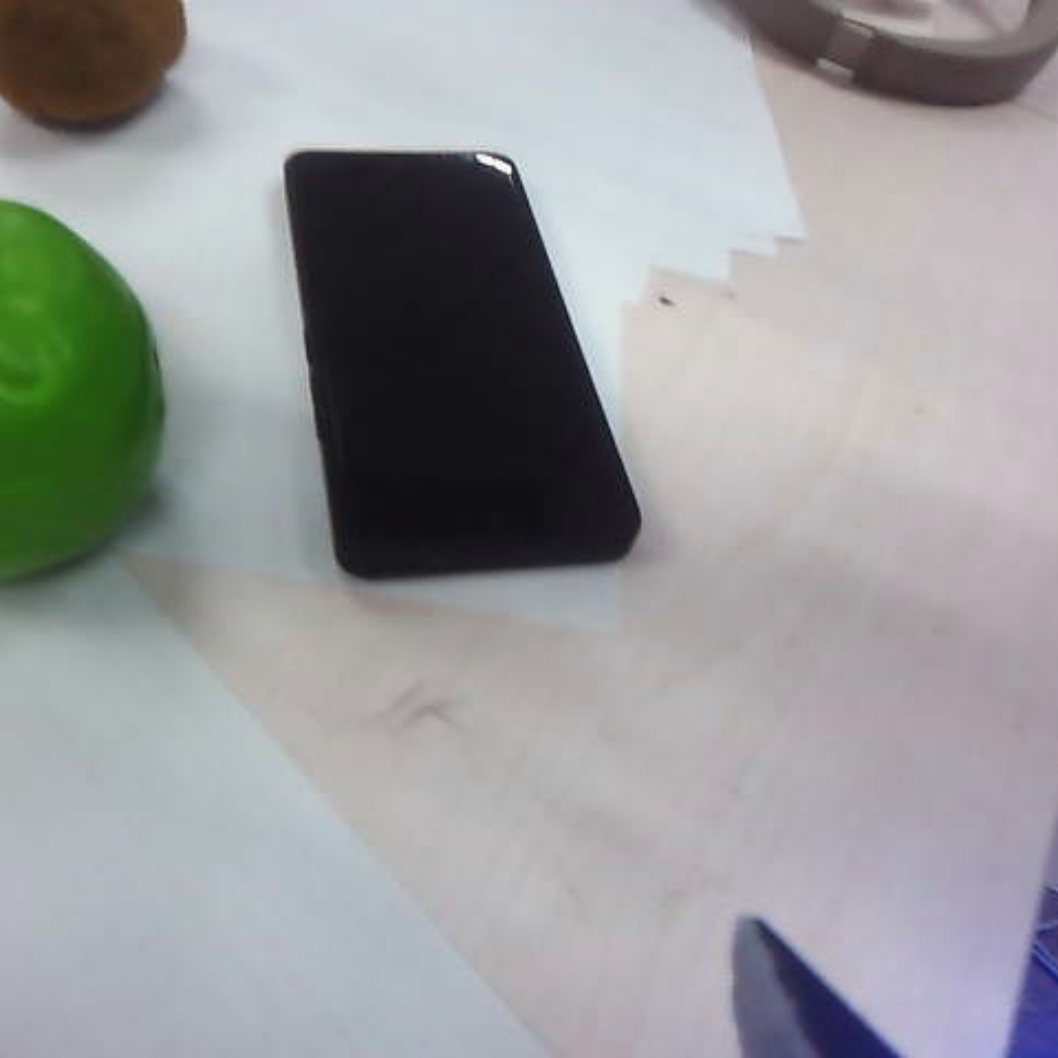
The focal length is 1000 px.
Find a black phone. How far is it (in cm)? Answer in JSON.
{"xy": [468, 446], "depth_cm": 26.5}
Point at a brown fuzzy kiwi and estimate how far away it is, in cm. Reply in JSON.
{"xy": [65, 60], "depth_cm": 31.2}
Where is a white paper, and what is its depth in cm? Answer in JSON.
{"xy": [20, 761], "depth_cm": 21.0}
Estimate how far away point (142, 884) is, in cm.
19.9
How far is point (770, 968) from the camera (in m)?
0.086
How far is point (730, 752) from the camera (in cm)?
23.3
